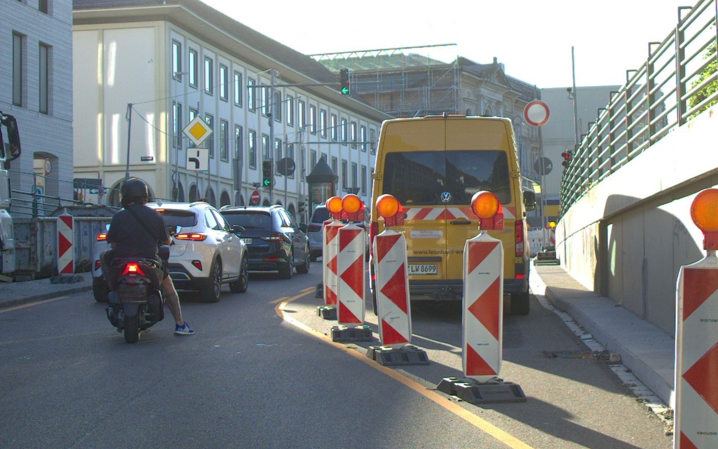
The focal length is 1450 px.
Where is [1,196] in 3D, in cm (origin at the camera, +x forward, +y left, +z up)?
(2245, 554, 43)

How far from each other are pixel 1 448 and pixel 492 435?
3075mm

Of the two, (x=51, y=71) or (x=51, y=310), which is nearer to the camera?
(x=51, y=310)

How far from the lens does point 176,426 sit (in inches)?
381

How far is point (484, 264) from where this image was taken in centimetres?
1085

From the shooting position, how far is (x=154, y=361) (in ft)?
44.0

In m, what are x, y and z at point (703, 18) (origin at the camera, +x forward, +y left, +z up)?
(13.76, -3.25, 1.94)

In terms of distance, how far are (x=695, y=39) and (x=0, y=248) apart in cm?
1233

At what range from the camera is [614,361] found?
13329mm

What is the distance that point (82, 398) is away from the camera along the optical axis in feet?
35.7

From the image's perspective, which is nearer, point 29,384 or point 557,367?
point 29,384

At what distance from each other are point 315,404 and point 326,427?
3.75ft

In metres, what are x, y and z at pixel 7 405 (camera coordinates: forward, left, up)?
(10.54, 2.55, -1.31)

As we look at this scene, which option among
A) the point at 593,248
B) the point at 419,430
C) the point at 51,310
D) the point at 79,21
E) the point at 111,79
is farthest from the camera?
the point at 111,79

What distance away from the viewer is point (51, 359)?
13.6 m

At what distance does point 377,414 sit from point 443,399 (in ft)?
3.03

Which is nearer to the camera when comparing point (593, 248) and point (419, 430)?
point (419, 430)

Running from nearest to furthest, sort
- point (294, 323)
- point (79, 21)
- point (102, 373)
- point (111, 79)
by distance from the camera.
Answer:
point (102, 373)
point (294, 323)
point (79, 21)
point (111, 79)

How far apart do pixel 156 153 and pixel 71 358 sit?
54.6 m

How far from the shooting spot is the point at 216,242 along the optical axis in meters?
20.9

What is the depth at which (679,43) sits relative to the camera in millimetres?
15351

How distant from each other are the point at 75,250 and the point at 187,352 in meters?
11.8

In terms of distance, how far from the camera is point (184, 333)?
52.1ft
